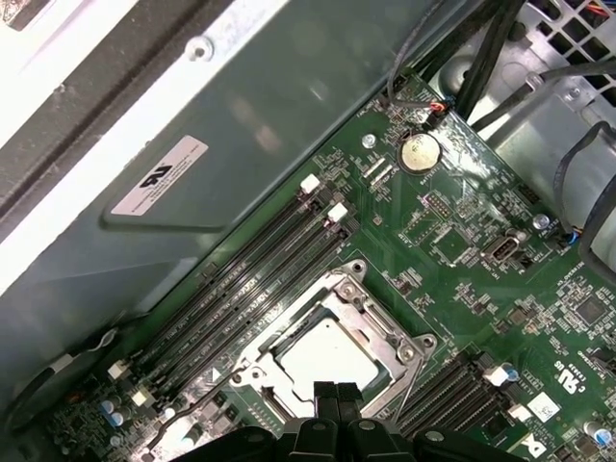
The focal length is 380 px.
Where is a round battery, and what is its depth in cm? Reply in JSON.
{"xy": [419, 151], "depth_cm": 20.2}
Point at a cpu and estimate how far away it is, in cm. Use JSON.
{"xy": [323, 357], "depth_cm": 20.6}
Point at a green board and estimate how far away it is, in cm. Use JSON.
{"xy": [462, 241], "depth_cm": 20.5}
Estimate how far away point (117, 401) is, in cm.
22.3
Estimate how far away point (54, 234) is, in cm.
6.9
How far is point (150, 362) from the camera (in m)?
0.221
